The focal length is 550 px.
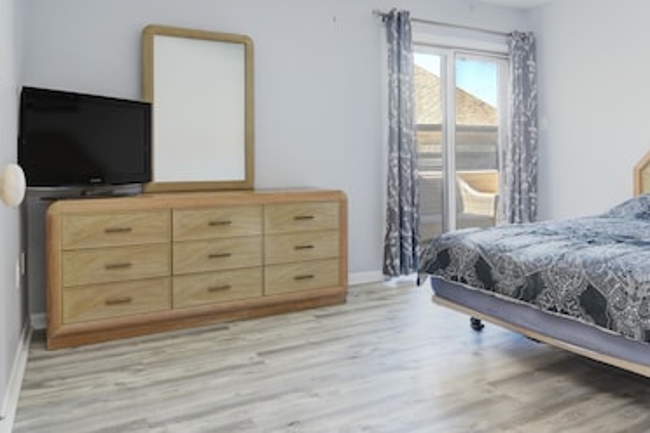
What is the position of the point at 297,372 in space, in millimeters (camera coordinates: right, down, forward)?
(-122, 745, 2748)

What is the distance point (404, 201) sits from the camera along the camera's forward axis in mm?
4534

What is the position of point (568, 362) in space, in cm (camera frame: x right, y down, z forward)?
(124, 73, 278)

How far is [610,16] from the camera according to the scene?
4.45m

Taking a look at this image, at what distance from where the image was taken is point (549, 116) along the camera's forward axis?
514 centimetres

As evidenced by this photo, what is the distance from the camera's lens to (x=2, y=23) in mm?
2219

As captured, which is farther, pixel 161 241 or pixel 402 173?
pixel 402 173

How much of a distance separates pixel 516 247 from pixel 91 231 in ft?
7.49

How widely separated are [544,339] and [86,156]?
2.66m

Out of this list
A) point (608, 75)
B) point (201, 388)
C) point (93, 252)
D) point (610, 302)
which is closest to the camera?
point (610, 302)

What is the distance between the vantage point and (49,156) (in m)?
3.08

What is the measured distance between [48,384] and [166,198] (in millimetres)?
1146

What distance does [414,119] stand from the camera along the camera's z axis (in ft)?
15.2

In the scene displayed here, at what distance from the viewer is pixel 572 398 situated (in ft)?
7.80

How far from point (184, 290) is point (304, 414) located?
4.46ft

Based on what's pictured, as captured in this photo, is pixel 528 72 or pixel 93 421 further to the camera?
pixel 528 72

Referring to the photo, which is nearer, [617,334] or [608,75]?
[617,334]

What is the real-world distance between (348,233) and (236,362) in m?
1.69

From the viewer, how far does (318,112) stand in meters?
4.30

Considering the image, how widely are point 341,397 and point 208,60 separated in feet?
8.18

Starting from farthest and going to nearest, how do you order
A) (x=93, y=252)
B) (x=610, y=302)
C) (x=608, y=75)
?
(x=608, y=75) > (x=93, y=252) > (x=610, y=302)

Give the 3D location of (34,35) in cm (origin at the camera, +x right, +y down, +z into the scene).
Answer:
(-178, -112, 339)

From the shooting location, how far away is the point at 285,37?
13.5 ft
